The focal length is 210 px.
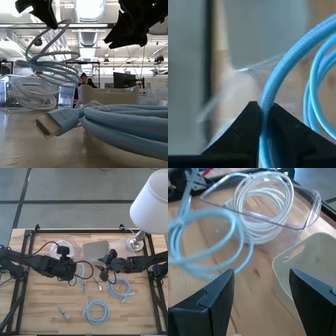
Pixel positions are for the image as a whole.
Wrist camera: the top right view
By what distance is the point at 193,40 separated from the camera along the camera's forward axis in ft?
7.121

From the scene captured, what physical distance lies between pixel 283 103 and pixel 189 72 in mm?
1919

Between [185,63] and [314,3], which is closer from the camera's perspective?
[314,3]

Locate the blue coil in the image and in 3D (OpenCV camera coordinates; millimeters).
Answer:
[263, 107], at (5, 11, 99)

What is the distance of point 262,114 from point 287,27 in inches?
11.88

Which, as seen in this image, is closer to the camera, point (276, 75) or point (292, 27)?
point (276, 75)

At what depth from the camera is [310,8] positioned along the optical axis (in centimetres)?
34.7

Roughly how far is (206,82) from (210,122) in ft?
0.305

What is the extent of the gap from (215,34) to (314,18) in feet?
0.833

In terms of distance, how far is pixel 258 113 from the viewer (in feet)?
0.303

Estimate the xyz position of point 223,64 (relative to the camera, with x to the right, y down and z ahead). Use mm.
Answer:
(-66, -45, 480)

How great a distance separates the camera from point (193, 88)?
208.5cm

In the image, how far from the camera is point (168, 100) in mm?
2355

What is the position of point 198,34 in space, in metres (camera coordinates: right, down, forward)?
(-0.558, -0.510, 2.132)

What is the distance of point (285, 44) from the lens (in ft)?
1.220

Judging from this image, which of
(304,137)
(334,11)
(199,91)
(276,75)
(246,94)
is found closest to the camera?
(304,137)

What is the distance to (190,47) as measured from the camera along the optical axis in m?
2.191

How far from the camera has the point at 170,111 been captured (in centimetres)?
230.0
